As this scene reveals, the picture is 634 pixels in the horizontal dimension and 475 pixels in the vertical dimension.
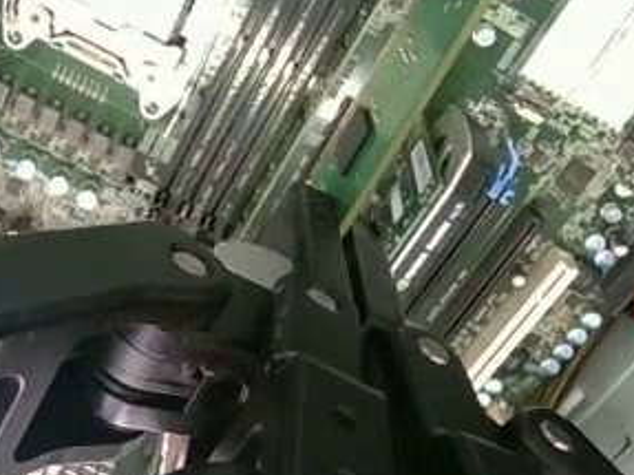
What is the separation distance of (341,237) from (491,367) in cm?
22.7

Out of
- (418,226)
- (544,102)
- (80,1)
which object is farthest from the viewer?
(544,102)

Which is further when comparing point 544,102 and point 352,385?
point 544,102

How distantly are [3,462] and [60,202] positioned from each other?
0.270 m

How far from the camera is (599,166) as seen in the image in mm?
342

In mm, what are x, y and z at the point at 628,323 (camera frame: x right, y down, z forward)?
(127, 36, 363)

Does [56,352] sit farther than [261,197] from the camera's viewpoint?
No

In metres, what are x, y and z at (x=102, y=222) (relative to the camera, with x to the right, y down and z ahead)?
(-0.088, -0.006, 0.357)

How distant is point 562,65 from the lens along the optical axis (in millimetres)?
315

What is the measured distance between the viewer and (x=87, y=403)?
10.8 cm

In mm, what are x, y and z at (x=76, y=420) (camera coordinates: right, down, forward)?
(-30, 23, 106)

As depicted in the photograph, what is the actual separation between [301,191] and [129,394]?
0.221ft

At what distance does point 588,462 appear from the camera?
12.1 centimetres

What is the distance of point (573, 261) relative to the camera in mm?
350

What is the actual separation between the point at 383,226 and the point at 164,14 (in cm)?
10.7

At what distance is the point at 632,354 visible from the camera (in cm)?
35.3

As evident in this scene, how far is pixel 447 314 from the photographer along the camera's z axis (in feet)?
1.216

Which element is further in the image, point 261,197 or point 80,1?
point 261,197

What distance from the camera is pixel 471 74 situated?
32.6cm

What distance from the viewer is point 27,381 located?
0.317 ft

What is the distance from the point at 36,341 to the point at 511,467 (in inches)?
2.20

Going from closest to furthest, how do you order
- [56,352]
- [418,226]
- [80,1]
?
[56,352] < [418,226] < [80,1]
